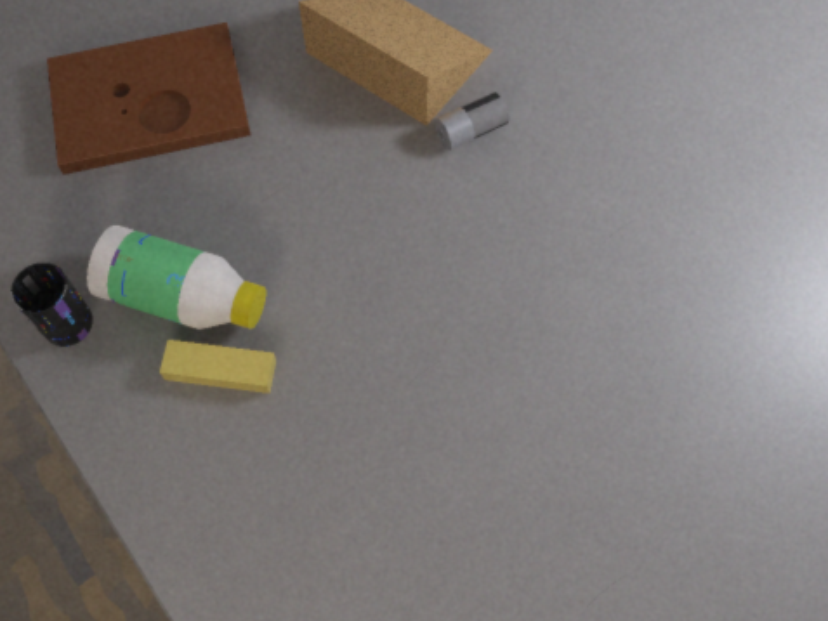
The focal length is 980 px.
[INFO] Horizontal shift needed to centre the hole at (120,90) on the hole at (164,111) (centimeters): 4.1 cm
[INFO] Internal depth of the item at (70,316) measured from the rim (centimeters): 5.4 cm
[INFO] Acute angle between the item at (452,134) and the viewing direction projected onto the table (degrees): 61 degrees
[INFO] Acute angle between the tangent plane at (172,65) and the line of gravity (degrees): 90 degrees
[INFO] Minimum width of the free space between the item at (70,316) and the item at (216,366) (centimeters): 6.0 cm
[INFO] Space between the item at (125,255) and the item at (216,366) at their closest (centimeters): 1.0 cm
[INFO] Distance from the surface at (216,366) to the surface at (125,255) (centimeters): 9.5 cm
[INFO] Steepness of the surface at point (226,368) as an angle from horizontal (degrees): 0 degrees
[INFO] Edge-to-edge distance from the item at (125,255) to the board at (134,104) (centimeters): 7.5 cm
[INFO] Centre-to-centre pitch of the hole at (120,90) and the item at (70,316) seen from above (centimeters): 19.0 cm
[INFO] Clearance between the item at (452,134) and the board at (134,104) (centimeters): 14.0 cm
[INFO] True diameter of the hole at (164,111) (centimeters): 4.1 cm
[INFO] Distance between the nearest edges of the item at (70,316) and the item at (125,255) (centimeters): 0.7 cm
